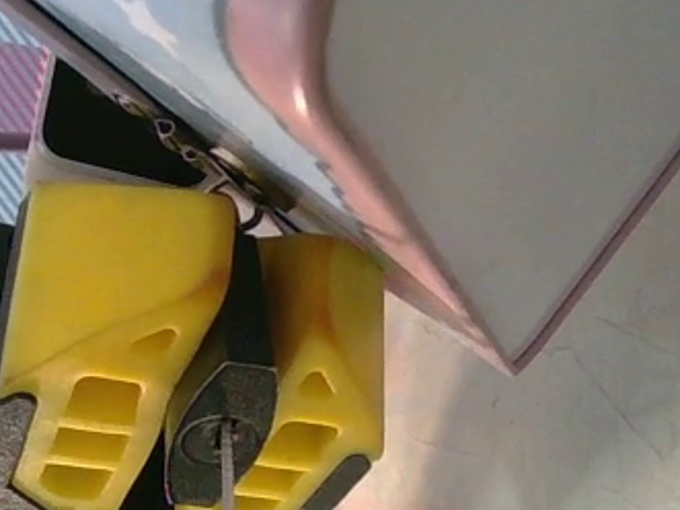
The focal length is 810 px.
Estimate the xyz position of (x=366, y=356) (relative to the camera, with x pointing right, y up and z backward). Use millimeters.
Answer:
(4, -15, -120)

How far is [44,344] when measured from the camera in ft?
0.349

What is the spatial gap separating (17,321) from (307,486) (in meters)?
0.055

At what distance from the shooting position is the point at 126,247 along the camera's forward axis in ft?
0.363

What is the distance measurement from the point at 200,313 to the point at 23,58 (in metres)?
0.604

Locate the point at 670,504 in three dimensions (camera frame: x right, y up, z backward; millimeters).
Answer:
(87, -66, -222)

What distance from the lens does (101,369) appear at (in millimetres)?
107

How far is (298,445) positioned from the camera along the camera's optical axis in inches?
5.01

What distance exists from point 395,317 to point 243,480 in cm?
33.6

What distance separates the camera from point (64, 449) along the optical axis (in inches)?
4.54

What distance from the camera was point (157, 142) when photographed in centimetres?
18.9

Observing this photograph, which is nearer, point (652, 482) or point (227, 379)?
point (227, 379)

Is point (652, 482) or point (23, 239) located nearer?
point (23, 239)

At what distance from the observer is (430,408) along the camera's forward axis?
1.281 ft

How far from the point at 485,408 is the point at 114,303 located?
251 millimetres

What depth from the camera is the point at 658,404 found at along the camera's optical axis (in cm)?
23.5

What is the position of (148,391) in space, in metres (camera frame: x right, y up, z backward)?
(-0.027, -0.019, -0.112)

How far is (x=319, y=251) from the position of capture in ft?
0.375
